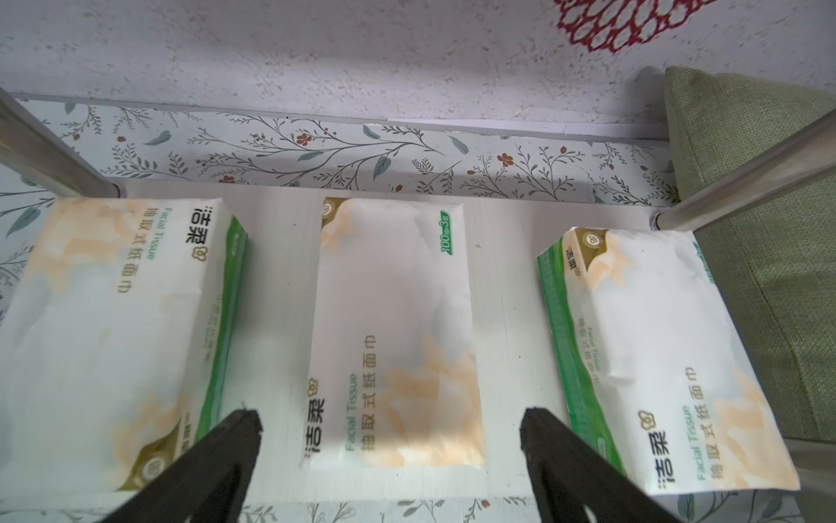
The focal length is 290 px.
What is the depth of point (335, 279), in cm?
15.7
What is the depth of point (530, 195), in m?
0.326
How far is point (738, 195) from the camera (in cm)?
20.2
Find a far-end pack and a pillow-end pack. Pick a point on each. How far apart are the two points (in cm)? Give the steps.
Far-end pack: at (113, 317), depth: about 13.7 cm
Pillow-end pack: at (656, 354), depth: about 15.0 cm
Difference in the image plane: about 26.7 cm
Depth difference = 15.0 - 13.7 = 1.3 cm
Distance = sqrt(difference in the image plane^2 + depth difference^2) = sqrt(26.7^2 + 1.3^2) = 26.7 cm
